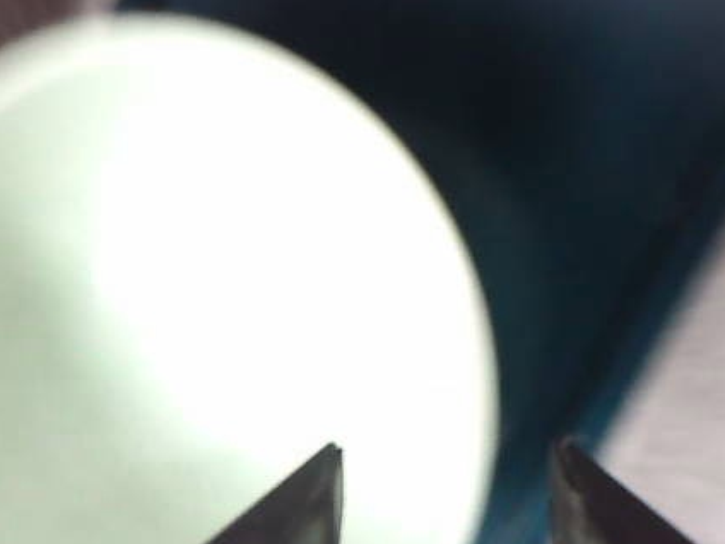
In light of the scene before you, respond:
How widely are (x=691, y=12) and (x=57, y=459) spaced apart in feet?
0.608

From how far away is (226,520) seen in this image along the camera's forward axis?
0.682ft

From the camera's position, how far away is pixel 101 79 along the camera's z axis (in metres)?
0.149

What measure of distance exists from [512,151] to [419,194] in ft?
0.188

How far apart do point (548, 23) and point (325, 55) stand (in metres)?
0.056

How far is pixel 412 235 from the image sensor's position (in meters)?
0.136

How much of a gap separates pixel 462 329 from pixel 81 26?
14.9cm

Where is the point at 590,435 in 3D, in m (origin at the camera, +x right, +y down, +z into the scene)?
(0.055, 0.040, 0.183)

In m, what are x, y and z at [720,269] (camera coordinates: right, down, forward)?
(0.085, -0.001, 0.176)

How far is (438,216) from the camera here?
5.39 inches

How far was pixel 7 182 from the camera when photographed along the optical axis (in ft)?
0.550

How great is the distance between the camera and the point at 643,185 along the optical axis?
17.7cm

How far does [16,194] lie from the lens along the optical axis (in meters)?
0.171

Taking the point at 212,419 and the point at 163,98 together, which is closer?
the point at 163,98

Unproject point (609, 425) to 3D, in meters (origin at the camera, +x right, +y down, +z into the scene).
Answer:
(0.060, 0.037, 0.184)

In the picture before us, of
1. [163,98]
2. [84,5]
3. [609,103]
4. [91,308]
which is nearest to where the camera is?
[163,98]

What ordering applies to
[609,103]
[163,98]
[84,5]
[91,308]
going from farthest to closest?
[84,5] > [91,308] > [609,103] > [163,98]

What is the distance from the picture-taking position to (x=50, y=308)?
0.195 meters

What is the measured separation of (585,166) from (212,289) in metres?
0.097

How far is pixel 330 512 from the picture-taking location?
4.30 inches

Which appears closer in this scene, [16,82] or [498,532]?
[16,82]

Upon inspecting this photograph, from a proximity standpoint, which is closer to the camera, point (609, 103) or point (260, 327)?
point (609, 103)

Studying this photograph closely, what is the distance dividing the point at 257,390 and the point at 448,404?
3.07 inches
